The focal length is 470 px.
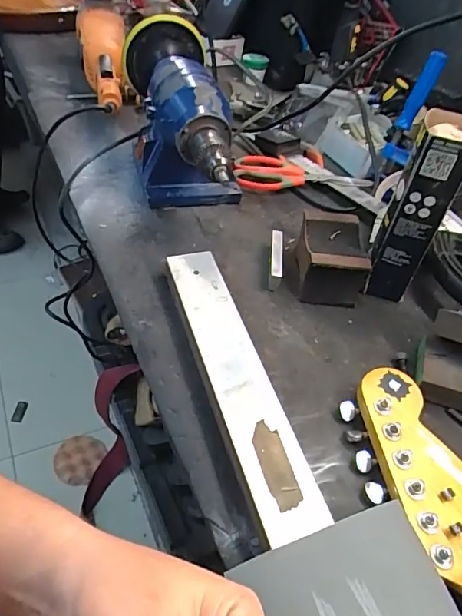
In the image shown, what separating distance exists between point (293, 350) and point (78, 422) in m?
1.029

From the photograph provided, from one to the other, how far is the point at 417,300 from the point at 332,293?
0.348ft

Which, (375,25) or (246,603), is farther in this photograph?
(375,25)

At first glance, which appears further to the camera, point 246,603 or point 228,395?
point 228,395

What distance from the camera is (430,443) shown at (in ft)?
1.275

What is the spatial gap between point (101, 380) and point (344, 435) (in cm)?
56.0

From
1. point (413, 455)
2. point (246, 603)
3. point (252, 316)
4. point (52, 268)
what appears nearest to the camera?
point (246, 603)

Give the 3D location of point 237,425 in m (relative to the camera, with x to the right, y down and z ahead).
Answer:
(0.005, 0.095, 0.381)

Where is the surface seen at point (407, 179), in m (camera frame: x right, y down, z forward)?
(0.169, -0.123, 0.452)

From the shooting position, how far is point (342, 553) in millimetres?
317

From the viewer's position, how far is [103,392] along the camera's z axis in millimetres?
865

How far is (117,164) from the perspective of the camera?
0.668 m

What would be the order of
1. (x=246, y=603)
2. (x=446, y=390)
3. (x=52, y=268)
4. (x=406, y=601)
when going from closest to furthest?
(x=246, y=603), (x=406, y=601), (x=446, y=390), (x=52, y=268)

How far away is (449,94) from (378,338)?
0.468 meters

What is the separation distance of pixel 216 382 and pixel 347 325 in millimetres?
180

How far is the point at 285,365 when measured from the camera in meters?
0.461

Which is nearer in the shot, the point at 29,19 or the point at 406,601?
the point at 406,601

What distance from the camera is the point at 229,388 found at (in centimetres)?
40.6

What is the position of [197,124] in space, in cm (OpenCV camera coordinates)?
(-3.8, -20.8, 53.5)

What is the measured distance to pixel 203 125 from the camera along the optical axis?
0.535 metres

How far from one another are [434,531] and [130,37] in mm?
731

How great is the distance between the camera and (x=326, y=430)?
417mm

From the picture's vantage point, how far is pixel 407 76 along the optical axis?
2.735ft
